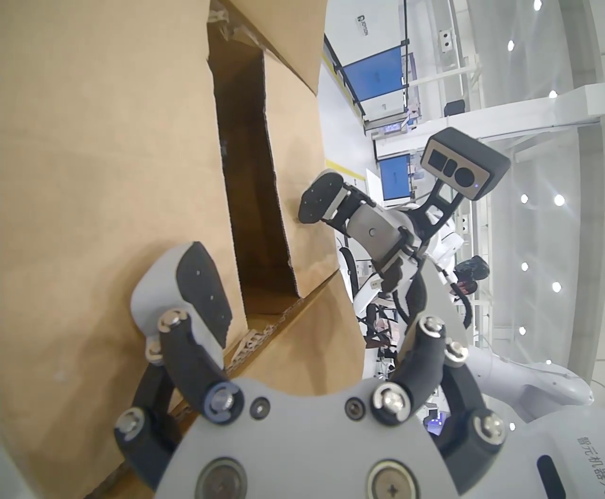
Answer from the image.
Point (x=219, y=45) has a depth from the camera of 17 centimeters.
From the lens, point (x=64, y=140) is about 7 centimeters away.
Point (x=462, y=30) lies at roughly 443 centimeters from the camera.
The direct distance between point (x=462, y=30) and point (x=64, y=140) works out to 730 centimeters.
